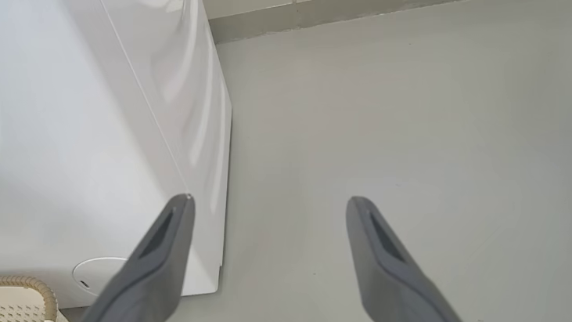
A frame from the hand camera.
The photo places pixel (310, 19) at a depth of 38.0 inches.
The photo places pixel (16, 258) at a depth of 15.9 inches.
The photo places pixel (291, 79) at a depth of 32.6 inches.
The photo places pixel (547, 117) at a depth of 24.7 inches.
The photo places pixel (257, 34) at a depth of 39.0 inches.
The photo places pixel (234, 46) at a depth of 38.8 inches.
